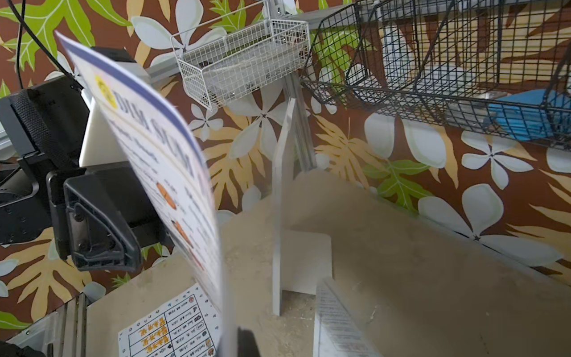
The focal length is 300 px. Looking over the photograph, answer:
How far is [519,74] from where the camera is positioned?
0.448 meters

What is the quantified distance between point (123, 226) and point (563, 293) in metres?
0.604

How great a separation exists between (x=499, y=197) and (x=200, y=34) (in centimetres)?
66.2

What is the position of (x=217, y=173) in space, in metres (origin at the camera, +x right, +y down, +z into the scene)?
(-0.196, -0.012, 0.827)

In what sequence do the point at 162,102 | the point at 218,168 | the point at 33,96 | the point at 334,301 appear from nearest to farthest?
the point at 162,102 < the point at 33,96 < the point at 334,301 < the point at 218,168

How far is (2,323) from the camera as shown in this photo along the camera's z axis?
0.607m

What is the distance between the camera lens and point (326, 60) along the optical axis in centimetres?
71.9

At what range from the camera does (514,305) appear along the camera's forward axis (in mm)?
500

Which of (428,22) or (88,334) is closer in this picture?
(428,22)

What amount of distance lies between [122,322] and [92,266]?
1.732ft

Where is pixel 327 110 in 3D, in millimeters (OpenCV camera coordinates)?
(101, -166, 809)

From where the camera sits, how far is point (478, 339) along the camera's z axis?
1.531 feet

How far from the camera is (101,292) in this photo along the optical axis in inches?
28.69

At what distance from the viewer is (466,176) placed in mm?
586

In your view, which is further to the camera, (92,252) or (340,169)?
(340,169)

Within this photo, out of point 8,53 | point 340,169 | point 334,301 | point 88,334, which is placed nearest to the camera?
point 334,301

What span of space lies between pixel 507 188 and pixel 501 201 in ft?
0.092

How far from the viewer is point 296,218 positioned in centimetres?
76.7

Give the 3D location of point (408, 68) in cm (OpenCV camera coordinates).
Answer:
(20.7, -17.7, 56.5)

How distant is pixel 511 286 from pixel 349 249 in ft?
0.806

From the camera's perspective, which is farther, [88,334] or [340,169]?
[340,169]

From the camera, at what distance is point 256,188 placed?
0.922 meters

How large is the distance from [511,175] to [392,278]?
23.5cm
